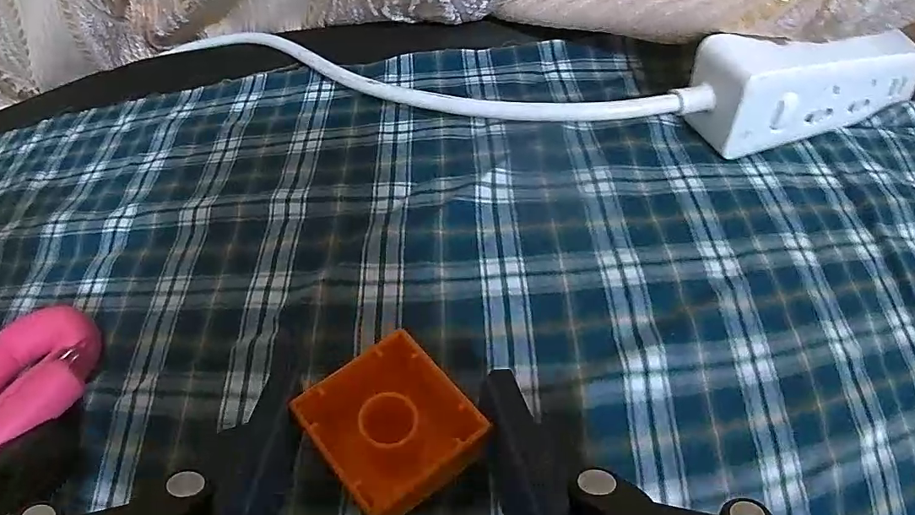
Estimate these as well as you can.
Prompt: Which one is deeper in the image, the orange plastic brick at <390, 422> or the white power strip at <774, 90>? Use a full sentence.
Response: Of the two, the white power strip at <774, 90> and the orange plastic brick at <390, 422>, the farther is the white power strip.

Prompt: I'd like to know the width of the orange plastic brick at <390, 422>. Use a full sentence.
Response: To grasp the orange plastic brick at <390, 422>, the gripper must open about 0.031m.

